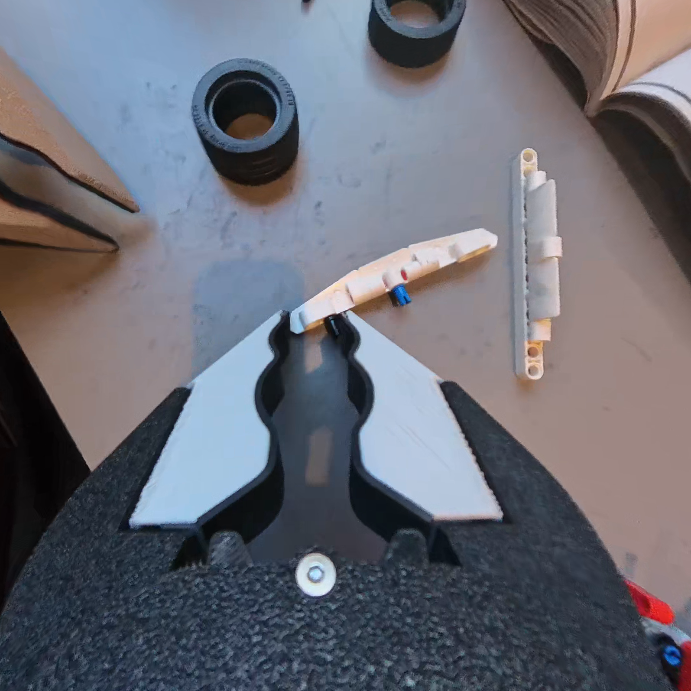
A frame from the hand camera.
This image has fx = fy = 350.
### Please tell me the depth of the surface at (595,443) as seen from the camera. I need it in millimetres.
161 mm.

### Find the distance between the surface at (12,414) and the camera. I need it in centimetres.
21.0 cm.

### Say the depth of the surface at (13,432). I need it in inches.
8.1 in.

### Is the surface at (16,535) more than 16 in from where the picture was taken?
No.

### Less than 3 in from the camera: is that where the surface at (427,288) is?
No.

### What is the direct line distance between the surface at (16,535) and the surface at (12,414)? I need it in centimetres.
7.5 cm.

